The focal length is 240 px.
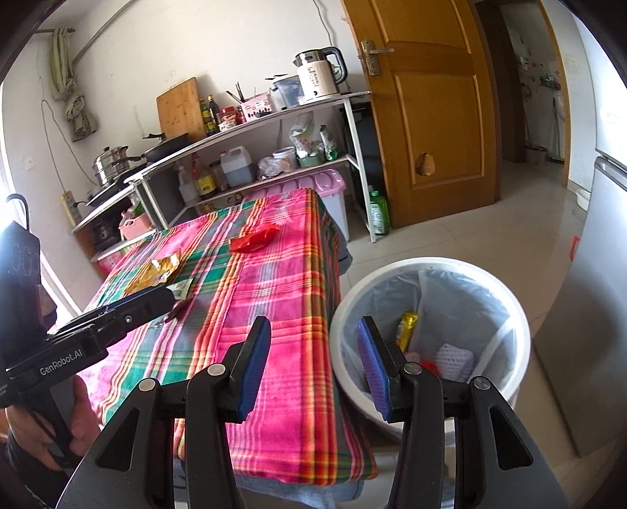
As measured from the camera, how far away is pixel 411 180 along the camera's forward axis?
1.11m

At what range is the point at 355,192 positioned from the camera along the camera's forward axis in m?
1.40

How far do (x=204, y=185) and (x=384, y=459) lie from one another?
1474mm

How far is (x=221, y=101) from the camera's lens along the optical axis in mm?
1112

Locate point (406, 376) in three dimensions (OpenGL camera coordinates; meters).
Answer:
(0.033, -0.039, -0.072)

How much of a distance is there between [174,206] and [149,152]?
361 millimetres

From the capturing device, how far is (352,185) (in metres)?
1.42

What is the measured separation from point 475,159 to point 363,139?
67.2 centimetres

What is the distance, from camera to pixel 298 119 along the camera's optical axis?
1.05 meters

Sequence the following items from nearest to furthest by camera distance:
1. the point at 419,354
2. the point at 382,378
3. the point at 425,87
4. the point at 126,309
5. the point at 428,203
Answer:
the point at 382,378, the point at 126,309, the point at 419,354, the point at 425,87, the point at 428,203

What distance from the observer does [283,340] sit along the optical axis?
0.23 meters

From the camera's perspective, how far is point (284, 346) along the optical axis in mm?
221

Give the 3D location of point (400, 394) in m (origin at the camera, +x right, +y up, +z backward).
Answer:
(0.029, -0.043, -0.067)

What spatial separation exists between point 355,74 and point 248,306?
142.2 centimetres

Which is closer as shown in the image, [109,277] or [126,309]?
[126,309]

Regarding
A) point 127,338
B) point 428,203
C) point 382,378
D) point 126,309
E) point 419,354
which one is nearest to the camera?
point 382,378

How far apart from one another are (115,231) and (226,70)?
118.1cm

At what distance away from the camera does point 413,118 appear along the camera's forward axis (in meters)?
0.92

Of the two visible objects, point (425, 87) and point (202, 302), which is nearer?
point (202, 302)

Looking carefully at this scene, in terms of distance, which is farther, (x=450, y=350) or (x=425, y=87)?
(x=425, y=87)

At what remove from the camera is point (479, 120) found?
2.968 ft

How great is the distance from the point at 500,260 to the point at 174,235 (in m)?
1.27

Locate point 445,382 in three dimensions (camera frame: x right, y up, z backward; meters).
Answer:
(0.049, -0.044, -0.071)
